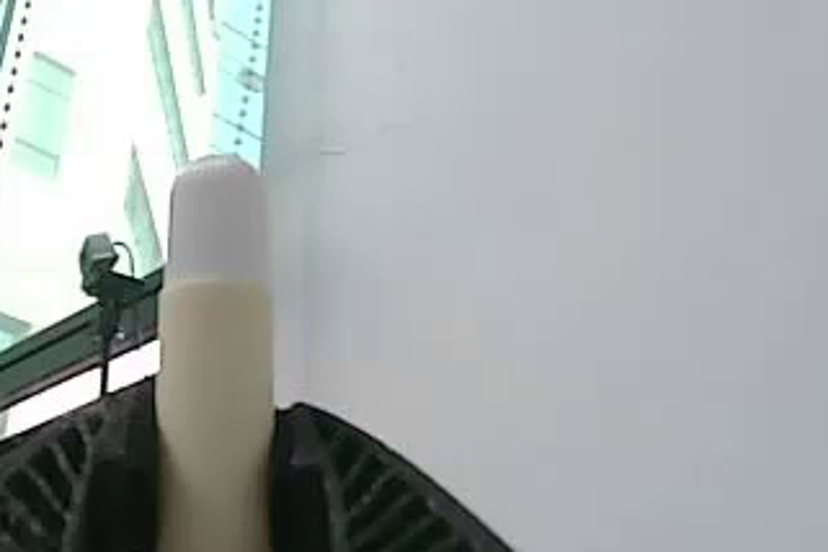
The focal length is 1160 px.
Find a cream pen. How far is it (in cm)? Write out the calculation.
Position in the image: (220, 326)
Endpoints: (158, 486), (266, 486)
Span in the image = 266 - 158 = 108 px
Actual span ≈ 1.2 cm
Depth = focal length * actual span / span in the image = 1160 * 1.2 / 108 = 12.9 cm
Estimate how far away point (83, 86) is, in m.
1.416
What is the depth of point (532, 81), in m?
0.711
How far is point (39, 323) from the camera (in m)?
1.267
